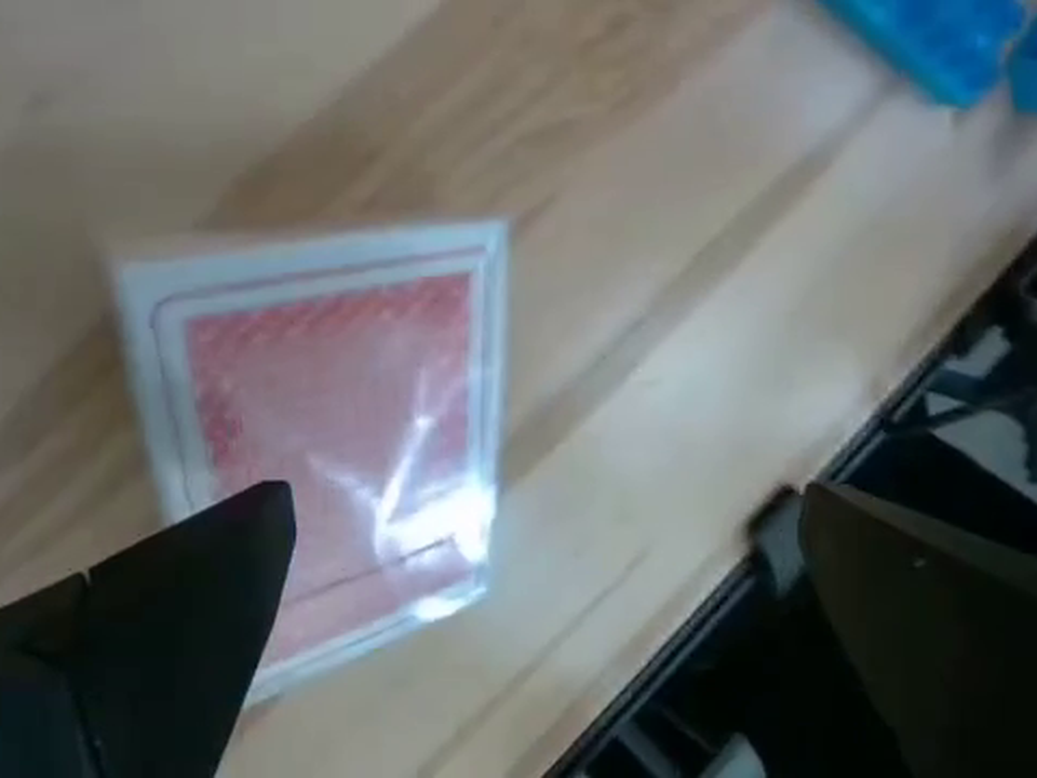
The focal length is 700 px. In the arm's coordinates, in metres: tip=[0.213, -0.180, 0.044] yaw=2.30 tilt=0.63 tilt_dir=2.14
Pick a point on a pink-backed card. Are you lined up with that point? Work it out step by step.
Pink-backed card: pixel (325, 441)
Going straight down, the gripper lands at: (413, 412)
Offset right in the picture ≈ -0.020 m
Offset up in the picture ≈ -0.001 m
Picture right, in the arm's axes = (cos(yaw), sin(yaw)) = (cos(2.30), sin(2.30)) = (-0.666, 0.746)
Picture up, in the arm's axes = (-sin(yaw), cos(yaw)) = (-0.746, -0.666)
Move = offset right × picture right + offset up × picture up = -0.020 × (-0.666, 0.746) + (-0.001) × (-0.746, -0.666) = (0.014, -0.014) m
New position = tip + move = (0.213, -0.180) + (0.014, -0.014) = (0.227, -0.194) m
Length of the move = √(0.014² + (-0.014)²) = 0.01980 m
Lined up (within 0.02 m)? 0.01980 < 0.02, so yes
